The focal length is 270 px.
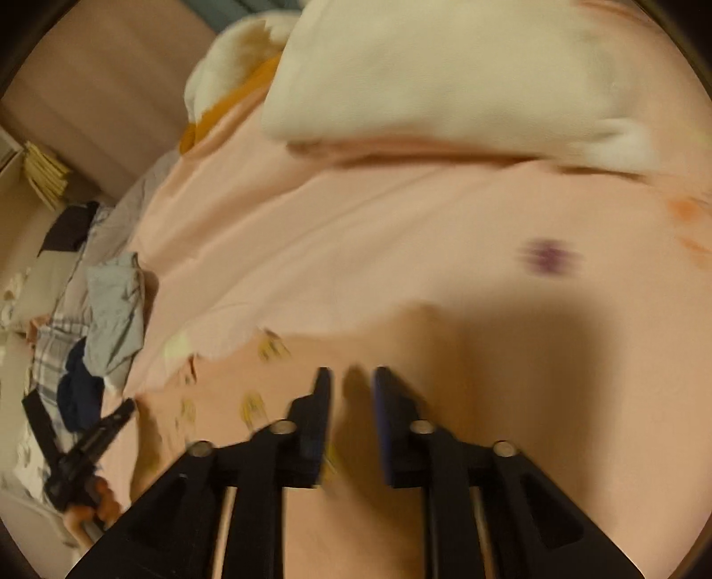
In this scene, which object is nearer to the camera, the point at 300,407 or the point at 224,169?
the point at 300,407

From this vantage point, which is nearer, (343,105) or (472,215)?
(472,215)

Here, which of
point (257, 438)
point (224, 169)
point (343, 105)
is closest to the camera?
point (257, 438)

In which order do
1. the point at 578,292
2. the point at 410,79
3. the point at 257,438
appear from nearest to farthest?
1. the point at 257,438
2. the point at 578,292
3. the point at 410,79

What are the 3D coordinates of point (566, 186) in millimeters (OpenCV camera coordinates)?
(142, -79, 130)

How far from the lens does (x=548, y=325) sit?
0.115 m

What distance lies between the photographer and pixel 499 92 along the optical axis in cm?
12.4

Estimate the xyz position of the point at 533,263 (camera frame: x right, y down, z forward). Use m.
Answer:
(0.102, -0.023, 0.131)

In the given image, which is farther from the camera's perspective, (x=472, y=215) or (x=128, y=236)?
(x=128, y=236)

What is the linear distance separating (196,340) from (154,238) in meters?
0.306

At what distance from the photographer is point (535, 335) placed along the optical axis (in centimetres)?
11.8

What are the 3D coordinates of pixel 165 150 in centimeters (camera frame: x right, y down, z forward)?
(-89.9, -73.1, 91.8)

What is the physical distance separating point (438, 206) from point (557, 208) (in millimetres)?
84

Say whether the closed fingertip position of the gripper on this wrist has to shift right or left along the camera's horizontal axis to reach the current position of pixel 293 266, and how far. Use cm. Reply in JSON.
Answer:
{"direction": "left", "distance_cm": 5.4}

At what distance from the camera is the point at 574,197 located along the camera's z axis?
0.411 ft

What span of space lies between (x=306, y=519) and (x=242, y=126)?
1.469 ft

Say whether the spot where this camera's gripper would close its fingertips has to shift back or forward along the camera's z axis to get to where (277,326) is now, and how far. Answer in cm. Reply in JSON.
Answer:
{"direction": "forward", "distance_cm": 8.6}

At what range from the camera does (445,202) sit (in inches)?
6.91

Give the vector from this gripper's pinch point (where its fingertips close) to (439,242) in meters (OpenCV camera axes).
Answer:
(0.054, -0.077, 0.038)

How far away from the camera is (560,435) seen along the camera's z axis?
0.301ft

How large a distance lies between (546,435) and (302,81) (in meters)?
0.320

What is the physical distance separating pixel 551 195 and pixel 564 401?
0.127 m

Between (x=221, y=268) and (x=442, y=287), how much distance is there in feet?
0.879

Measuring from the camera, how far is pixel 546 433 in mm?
96

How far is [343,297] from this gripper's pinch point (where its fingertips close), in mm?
76

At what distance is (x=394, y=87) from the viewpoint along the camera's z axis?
0.518 feet

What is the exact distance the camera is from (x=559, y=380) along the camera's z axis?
102mm
